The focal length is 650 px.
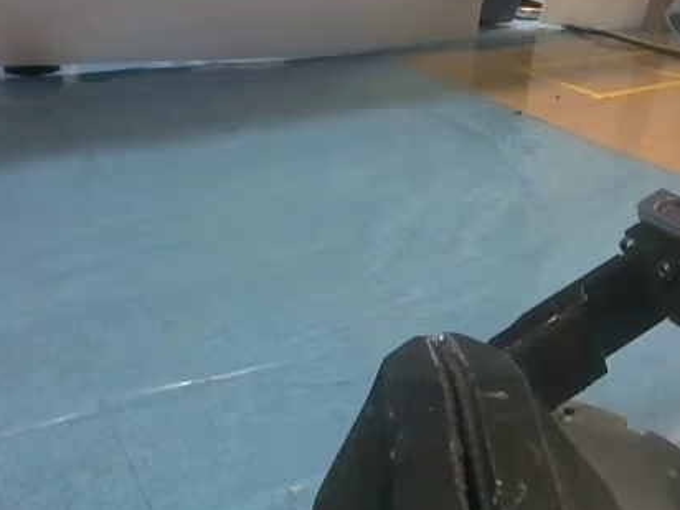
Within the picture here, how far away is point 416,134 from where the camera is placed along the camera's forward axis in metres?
0.483

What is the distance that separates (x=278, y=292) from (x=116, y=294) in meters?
0.070

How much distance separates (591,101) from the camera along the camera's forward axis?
57.9 cm

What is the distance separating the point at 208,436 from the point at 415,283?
0.125 meters

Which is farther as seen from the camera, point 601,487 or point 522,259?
point 522,259

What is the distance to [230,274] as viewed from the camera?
0.300 m

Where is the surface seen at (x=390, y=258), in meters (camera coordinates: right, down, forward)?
(0.025, 0.002, 0.317)

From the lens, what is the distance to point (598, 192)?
1.300ft

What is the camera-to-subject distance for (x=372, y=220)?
35.4 cm

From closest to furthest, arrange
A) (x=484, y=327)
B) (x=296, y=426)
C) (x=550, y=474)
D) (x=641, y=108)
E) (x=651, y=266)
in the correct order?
(x=550, y=474), (x=651, y=266), (x=296, y=426), (x=484, y=327), (x=641, y=108)

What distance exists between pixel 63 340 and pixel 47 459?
0.065m

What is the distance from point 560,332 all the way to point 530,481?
0.100 m

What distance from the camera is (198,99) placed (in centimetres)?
55.0

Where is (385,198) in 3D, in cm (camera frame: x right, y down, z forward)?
(2.7, -3.2, 37.9)

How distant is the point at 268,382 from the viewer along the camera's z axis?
23.4 centimetres

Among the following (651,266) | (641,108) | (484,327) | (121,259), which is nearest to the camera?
(651,266)

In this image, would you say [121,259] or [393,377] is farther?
[121,259]

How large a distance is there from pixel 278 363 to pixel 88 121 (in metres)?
0.328

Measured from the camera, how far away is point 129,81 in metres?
0.594

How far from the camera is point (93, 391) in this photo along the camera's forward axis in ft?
0.748

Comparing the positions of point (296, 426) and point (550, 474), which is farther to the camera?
point (296, 426)

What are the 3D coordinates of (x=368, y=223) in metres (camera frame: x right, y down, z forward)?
(0.016, -0.016, 0.350)

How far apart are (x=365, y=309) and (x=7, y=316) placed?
147 millimetres
